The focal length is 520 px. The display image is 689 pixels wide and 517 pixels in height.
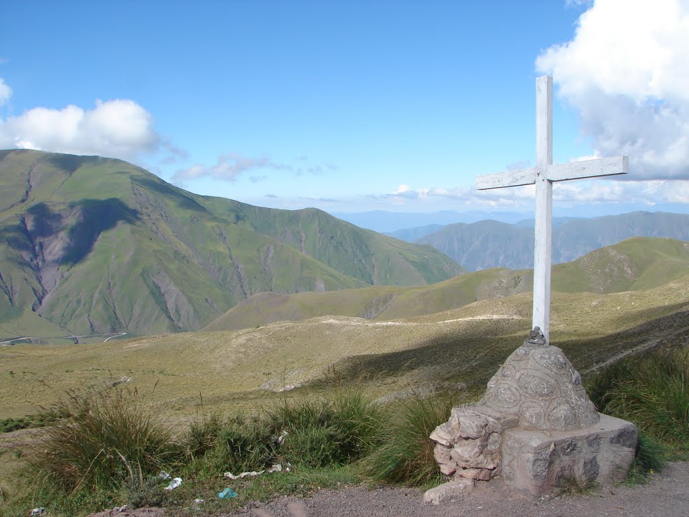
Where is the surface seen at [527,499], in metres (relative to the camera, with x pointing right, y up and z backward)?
(1.90, -2.51, -5.41)

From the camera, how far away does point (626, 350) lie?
15047mm

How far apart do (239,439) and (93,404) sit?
6.38 feet

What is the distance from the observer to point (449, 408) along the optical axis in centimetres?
668

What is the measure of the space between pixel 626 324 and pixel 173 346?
101ft

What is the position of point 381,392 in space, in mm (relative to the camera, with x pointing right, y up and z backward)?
(1099, -4002, -15594)

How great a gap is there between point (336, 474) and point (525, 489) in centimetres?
223

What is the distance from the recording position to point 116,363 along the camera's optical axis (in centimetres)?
3575

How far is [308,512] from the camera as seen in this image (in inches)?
211

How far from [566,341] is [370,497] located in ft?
54.0

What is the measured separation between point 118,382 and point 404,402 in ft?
78.5

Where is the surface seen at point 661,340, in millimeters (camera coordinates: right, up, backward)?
(9019, -2329, -14828)

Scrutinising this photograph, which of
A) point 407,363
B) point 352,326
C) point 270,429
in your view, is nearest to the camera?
point 270,429

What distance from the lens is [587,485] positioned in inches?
222

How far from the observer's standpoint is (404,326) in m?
35.8

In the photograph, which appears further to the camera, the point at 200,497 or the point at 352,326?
the point at 352,326

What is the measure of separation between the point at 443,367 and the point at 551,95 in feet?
46.3

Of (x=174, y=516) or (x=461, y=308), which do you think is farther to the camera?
(x=461, y=308)

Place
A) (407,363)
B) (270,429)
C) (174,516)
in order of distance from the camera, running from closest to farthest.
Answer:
1. (174,516)
2. (270,429)
3. (407,363)

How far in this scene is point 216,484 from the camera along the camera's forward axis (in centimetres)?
634

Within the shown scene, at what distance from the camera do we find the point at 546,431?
5.80 metres

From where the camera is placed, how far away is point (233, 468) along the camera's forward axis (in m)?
6.84

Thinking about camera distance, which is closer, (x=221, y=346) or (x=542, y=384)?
(x=542, y=384)
